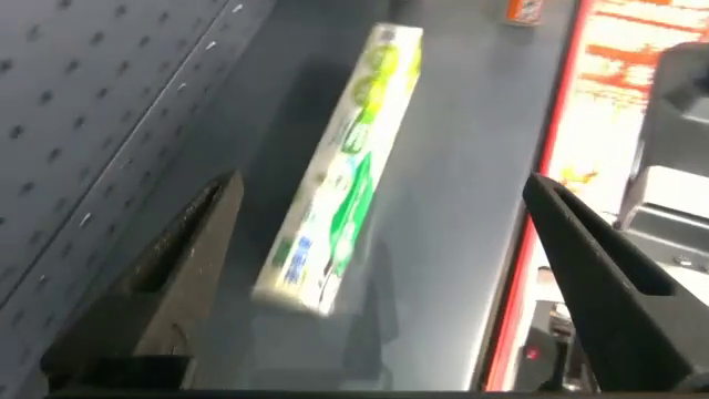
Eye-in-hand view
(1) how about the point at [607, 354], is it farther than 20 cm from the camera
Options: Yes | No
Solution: No
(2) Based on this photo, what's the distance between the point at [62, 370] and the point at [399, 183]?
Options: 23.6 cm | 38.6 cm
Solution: 23.6 cm
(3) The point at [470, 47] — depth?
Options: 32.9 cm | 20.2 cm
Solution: 32.9 cm
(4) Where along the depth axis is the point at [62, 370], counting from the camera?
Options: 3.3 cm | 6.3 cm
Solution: 6.3 cm
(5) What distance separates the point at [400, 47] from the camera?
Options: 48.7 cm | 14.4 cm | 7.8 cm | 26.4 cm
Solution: 26.4 cm
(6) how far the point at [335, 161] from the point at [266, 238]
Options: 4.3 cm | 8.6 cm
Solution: 8.6 cm
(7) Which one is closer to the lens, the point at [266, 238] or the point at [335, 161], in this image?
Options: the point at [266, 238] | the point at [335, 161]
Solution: the point at [335, 161]
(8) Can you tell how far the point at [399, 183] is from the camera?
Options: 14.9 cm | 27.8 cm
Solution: 27.8 cm
